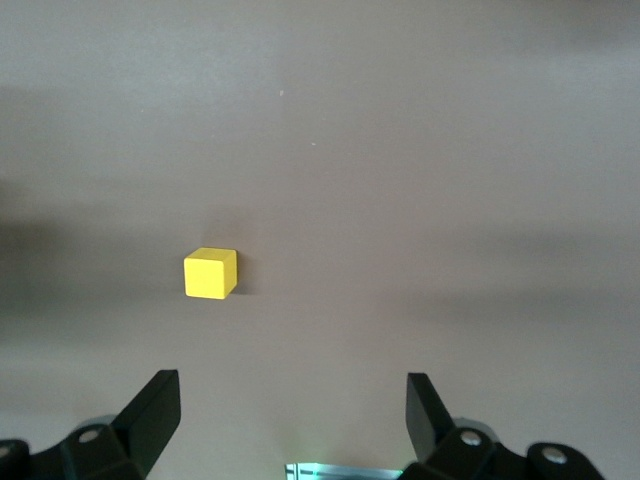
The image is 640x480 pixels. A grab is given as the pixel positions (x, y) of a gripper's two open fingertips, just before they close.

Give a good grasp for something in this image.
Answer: [[189, 246], [239, 291]]

